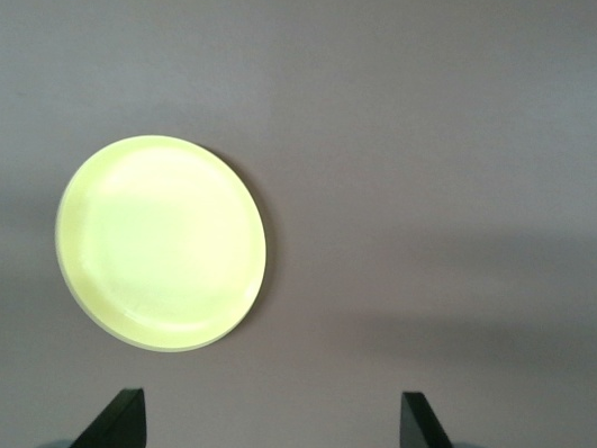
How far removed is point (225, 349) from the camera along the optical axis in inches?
15.53

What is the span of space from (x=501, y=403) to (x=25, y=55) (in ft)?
1.671

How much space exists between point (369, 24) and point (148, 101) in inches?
7.47

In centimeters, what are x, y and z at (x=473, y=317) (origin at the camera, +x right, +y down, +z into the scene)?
(14.8, 7.9, 36.1)

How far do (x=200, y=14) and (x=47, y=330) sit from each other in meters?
0.321

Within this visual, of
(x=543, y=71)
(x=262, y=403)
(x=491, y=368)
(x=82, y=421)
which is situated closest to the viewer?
(x=543, y=71)

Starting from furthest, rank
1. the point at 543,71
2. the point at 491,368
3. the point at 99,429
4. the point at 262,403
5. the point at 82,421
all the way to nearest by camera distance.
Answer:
the point at 82,421, the point at 262,403, the point at 491,368, the point at 543,71, the point at 99,429

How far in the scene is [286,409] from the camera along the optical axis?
15.56 inches

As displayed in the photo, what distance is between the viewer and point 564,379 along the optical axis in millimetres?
358

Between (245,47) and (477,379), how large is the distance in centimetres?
34.0

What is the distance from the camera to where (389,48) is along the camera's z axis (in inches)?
13.40

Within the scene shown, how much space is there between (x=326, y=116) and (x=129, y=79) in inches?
6.61

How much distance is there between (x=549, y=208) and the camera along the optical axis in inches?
13.44

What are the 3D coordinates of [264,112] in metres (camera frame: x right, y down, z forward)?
(-0.027, -0.091, 0.359)

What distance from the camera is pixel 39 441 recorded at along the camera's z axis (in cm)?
43.6

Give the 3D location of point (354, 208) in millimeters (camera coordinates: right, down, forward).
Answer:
(47, -12, 361)

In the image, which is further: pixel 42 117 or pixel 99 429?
pixel 42 117

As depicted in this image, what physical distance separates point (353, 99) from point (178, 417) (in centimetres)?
33.2

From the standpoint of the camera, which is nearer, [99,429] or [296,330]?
[99,429]

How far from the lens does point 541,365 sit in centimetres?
35.9

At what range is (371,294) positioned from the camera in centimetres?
37.0

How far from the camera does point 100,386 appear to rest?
1.370ft

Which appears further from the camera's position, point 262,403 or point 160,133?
point 262,403
